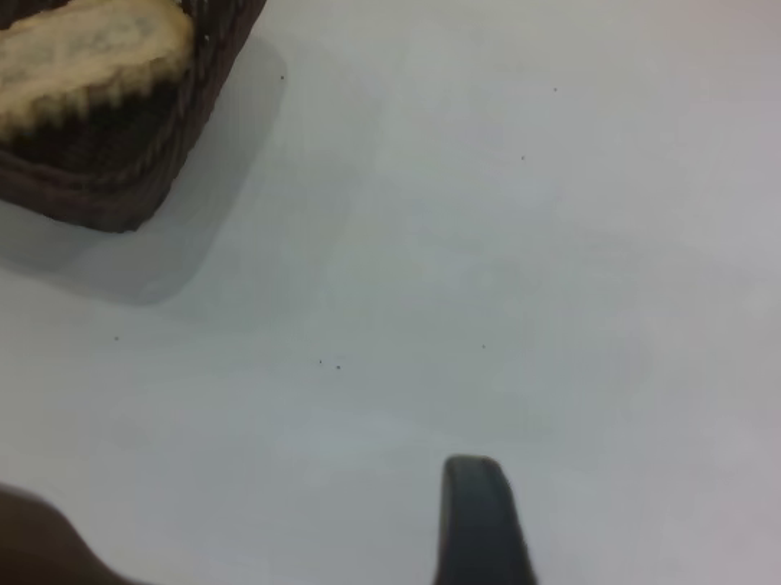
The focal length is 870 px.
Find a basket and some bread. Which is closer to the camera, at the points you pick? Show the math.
Basket: pixel (149, 164), depth ≈ 38.8 cm
Bread: pixel (62, 56), depth ≈ 45.6 cm
Compare the depths: 38.8 < 45.6
Closer: basket
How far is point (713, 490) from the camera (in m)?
0.432
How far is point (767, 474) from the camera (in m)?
0.436
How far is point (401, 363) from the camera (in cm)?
45.6
